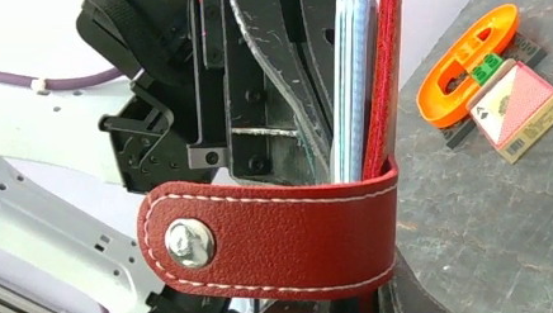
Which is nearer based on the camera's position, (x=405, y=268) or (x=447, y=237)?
(x=405, y=268)

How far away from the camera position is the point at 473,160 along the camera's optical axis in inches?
18.91

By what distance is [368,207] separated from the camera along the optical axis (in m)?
0.10

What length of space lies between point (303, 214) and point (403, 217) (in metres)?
0.45

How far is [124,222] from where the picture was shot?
2.770ft

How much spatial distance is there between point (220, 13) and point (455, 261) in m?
0.27

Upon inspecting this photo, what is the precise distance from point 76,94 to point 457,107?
1.073ft

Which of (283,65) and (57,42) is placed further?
(57,42)

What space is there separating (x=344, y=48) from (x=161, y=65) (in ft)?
0.76

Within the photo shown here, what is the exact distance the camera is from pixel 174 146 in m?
0.35

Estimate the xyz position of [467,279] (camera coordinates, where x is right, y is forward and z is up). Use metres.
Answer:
(0.141, 0.385, -0.091)

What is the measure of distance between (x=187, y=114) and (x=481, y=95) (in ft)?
0.92

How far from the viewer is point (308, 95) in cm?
20.8

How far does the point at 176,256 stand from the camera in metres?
0.10

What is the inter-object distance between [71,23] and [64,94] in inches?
15.79

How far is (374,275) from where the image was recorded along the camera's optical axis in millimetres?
101

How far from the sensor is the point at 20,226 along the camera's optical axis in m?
0.49

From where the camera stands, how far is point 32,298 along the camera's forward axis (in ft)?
2.78

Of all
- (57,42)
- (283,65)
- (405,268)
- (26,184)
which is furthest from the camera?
(57,42)

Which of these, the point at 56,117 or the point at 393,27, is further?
the point at 56,117

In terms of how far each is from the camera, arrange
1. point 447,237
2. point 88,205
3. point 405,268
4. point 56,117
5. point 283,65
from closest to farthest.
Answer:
1. point 405,268
2. point 283,65
3. point 56,117
4. point 447,237
5. point 88,205

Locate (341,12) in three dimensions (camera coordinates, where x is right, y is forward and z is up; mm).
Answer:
(14, 114, 30)

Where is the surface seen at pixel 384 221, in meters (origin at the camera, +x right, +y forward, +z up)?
(0.021, 0.101, -0.012)
